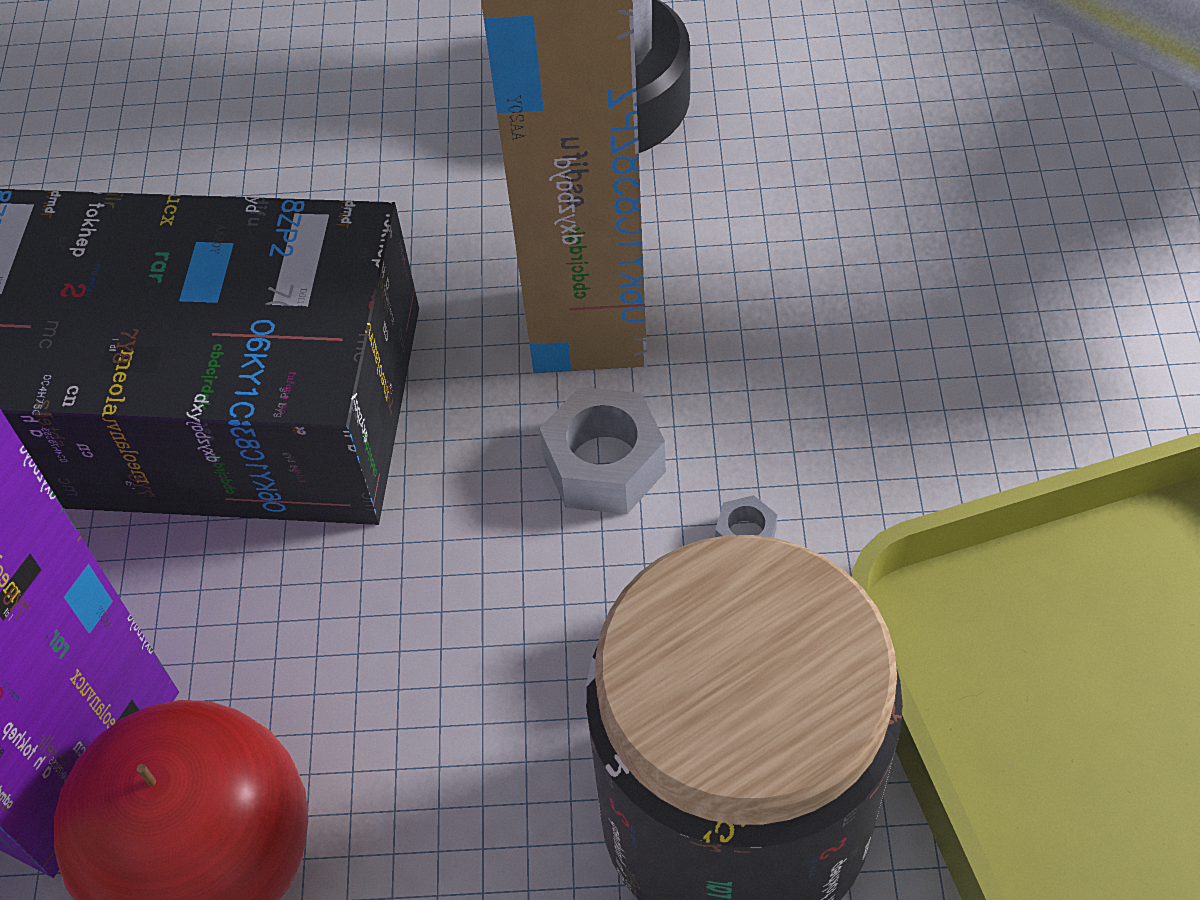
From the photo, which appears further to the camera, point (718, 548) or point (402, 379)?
point (402, 379)

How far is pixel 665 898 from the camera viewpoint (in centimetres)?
46.6

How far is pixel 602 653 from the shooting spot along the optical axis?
0.420m

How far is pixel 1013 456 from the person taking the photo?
1.891 ft

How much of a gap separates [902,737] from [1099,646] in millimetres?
79

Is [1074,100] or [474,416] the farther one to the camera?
[1074,100]

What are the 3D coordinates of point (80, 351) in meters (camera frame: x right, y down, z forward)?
(-0.174, -0.033, 0.543)

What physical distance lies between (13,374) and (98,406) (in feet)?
0.112

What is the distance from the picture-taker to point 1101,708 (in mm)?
520

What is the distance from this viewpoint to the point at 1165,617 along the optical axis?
1.758ft

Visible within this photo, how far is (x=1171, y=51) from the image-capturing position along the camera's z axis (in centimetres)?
49.7

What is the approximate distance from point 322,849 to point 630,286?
215 millimetres

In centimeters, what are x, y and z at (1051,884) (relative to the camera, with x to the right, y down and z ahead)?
(13.7, 13.1, 48.9)

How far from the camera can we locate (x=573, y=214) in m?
0.532

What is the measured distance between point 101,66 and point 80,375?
0.744 feet

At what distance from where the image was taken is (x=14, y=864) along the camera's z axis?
51.2 centimetres

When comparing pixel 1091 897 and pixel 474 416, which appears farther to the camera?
pixel 474 416
